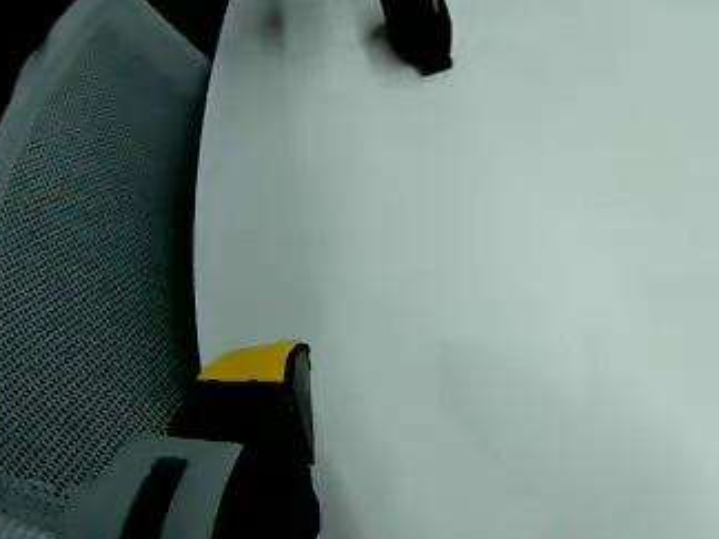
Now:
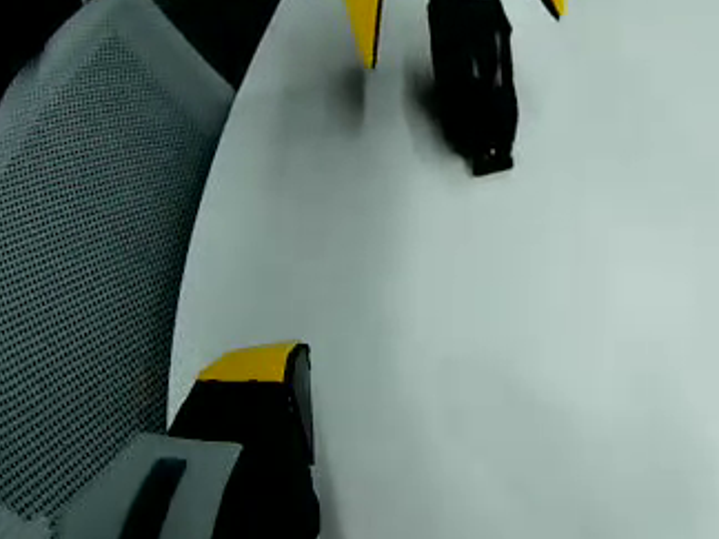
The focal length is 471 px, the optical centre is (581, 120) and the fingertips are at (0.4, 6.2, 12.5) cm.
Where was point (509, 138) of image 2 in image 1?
[447, 45]
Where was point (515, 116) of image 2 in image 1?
[450, 28]
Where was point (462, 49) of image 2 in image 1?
out of view
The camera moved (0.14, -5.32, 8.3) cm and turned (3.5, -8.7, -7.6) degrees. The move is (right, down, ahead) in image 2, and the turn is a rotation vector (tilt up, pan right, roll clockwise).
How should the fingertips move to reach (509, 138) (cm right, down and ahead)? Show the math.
In image 1: (447, 45)
Lens distortion: small
Corrected for the turn = (447, 45) rotated by (-3.5, 8.7, 7.6) degrees = (531, 64)
Disparity in y = 64 − 138 = -74 px
Pixels from centre = 64 − 120 = -56 px
Depth = (focal length × move down − pixels from centre × move ahead) ÷ disparity = (471 × (-5.32) − (-56) × 8.3) ÷ (-74) = (-2505.72 − (-464.8)) ÷ (-74) = -2040.92 ÷ (-74) = 27.6 cm
Right of the camera = (x − centre x) × depth ÷ focal length = (509 − 581) × 27.6 ÷ 471 = -4.2 cm
Down from the camera = (y − centre y) × depth ÷ focal length = (138 − 120) × 27.6 ÷ 471 = 1.1 cm
Offset = (right, down, depth) − fingertips = (-4.2, 1.1, 27.6) − (0.4, 6.2, 12.5) = (-4.6, -5.1, 15.1) cm
Is that point where the fingertips would close? no
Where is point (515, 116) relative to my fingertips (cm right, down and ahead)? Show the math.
In image 1: (450, 28)
Lens distortion: small
Corrected for the turn = (450, 28) rotated by (-3.5, 8.7, 7.6) degrees = (536, 48)
Disparity in y = 48 − 116 = -68 px
Pixels from centre = 48 − 120 = -72 px
Depth = (focal length × move down − pixels from centre × move ahead) ÷ disparity = (471 × (-5.32) − (-72) × 8.3) ÷ (-68) = (-2505.72 − (-597.6)) ÷ (-68) = -1908.12 ÷ (-68) = 28.1 cm
Right of the camera = (x − centre x) × depth ÷ focal length = (515 − 581) × 28.1 ÷ 471 = -3.9 cm
Down from the camera = (y − centre y) × depth ÷ focal length = (116 − 120) × 28.1 ÷ 471 = -0.2 cm
Offset = (right, down, depth) − fingertips = (-3.9, -0.2, 28.1) − (0.4, 6.2, 12.5) = (-4.3, -6.4, 15.6) cm
Is that point where the fingertips would close? no
